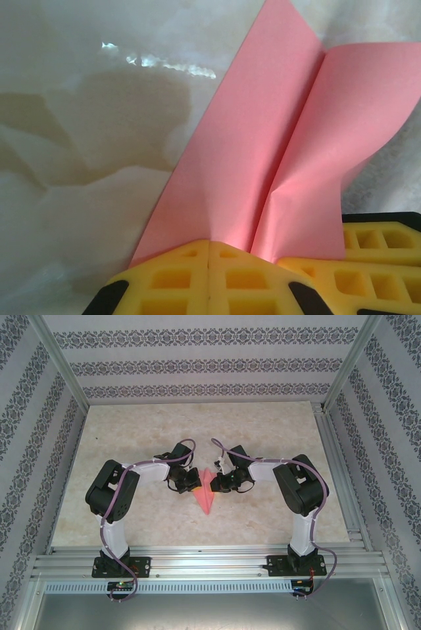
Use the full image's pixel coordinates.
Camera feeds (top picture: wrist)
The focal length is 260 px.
Q1. Depth to pixel (294, 107), please. [m]
A1. About 0.08 m.

Q2. distance from pixel (229, 243) to the paper plane at (249, 164)? [m]
A2. About 0.03 m.

Q3. How far back is pixel (337, 150) relative to pixel (193, 173), as seen by the camera? [m]
A3. About 0.02 m.

Q4. Tell me the distance between the camera and the paper plane at (249, 164). [m]
A4. About 0.09 m.

Q5. What's the depth of pixel (264, 271) in this frame? [m]
A5. About 0.07 m.

Q6. Which is farther out, pixel (361, 56) or pixel (139, 79)?
A6. Pixel (361, 56).

